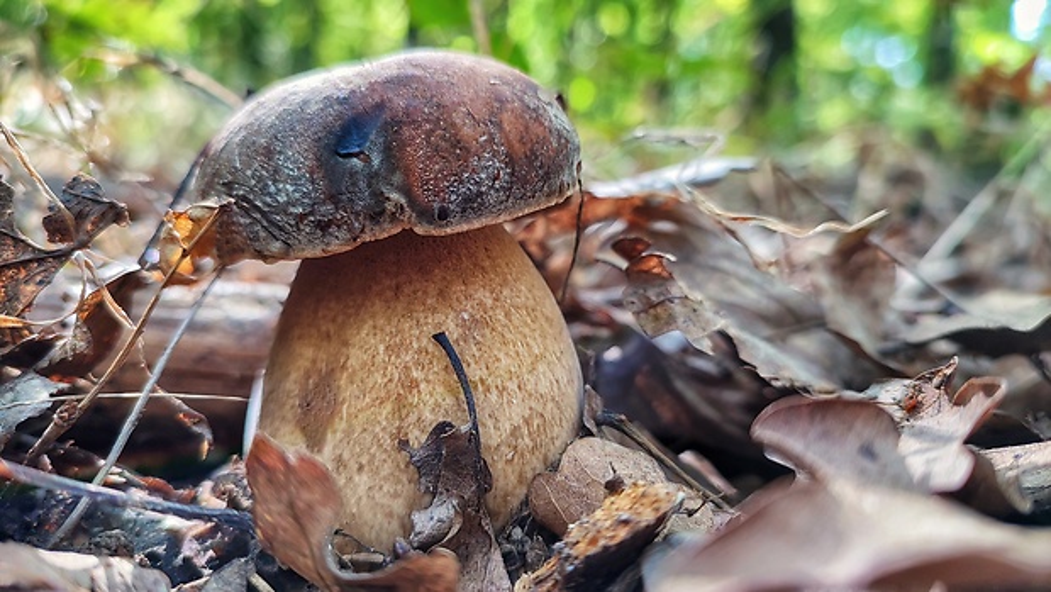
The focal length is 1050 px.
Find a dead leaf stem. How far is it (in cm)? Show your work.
Location: (136, 411)
Endpoints: (51, 543), (221, 268)
Apparent span = √((221 - 51)² + (543 - 268)²) = 323 px
True span ≈ 6.9 cm
Distance from the camera = focal length · true span / apparent span = 1050 · 6.9 / 323 = 22.4 cm
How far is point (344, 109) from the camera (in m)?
0.22
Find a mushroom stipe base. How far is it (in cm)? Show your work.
Location: (409, 380)
Endpoints: (263, 404), (568, 336)
Apparent span = √((568 - 263)² + (404 - 336)²) = 312 px
True span ≈ 7.2 cm
Distance from the camera = focal length · true span / apparent span = 1050 · 7.2 / 312 = 24.2 cm
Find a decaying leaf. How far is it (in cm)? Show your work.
Location: (892, 445)
Endpoints: (753, 424), (1017, 482)
Apparent span = √((1017 - 753)² + (482 - 424)²) = 270 px
True span ≈ 4.4 cm
Distance from the camera = focal length · true span / apparent span = 1050 · 4.4 / 270 = 17.1 cm
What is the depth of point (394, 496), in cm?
22.8
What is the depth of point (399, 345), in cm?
24.0
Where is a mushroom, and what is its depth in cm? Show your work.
Location: (404, 268)
Endpoints: (373, 61), (407, 533)
Apparent span = √((407 - 373)² + (533 - 61)²) = 473 px
True span ≈ 10.4 cm
Distance from the camera = focal length · true span / apparent span = 1050 · 10.4 / 473 = 23.1 cm
